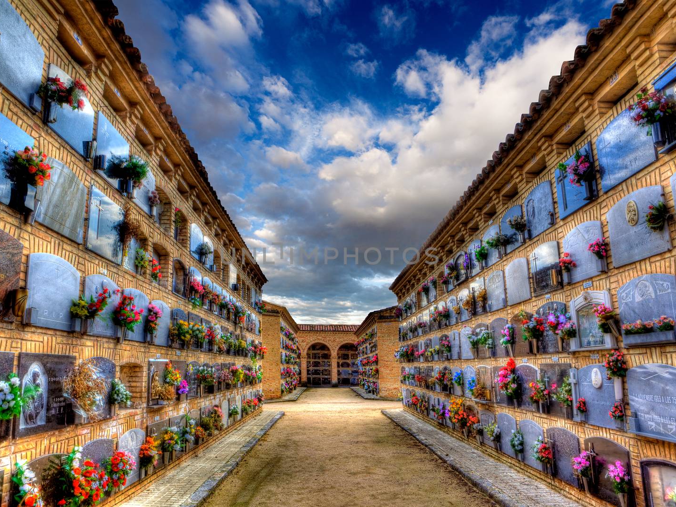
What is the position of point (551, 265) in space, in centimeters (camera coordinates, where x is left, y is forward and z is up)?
(-406, 922, -23)

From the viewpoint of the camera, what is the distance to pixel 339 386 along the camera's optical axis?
54.1 metres

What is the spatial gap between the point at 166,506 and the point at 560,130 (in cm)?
958

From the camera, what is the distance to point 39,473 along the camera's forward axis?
5.69 meters

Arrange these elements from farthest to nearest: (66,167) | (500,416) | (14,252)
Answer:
(500,416), (66,167), (14,252)

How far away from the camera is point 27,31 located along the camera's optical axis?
19.0ft

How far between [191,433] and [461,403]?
789cm

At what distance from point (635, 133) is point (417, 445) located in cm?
1118

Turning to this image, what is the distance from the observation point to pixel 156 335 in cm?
1006

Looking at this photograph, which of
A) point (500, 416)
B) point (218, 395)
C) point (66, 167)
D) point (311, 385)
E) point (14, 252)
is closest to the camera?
point (14, 252)

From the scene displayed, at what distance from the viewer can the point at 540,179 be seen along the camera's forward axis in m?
9.90

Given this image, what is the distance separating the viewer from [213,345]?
49.2 feet

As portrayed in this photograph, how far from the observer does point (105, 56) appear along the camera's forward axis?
766 centimetres

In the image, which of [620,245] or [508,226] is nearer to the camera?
[620,245]

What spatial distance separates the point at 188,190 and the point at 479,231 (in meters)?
8.16

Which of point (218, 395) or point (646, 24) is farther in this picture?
point (218, 395)

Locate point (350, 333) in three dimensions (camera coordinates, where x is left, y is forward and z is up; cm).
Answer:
(-140, 5520, -922)

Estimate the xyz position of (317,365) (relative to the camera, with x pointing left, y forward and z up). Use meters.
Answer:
(2.39, 54.90, -12.81)

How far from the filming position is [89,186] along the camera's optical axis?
24.3ft

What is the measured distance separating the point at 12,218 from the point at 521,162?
9349mm

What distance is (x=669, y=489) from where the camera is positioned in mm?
6034

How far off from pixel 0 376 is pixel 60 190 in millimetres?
2576
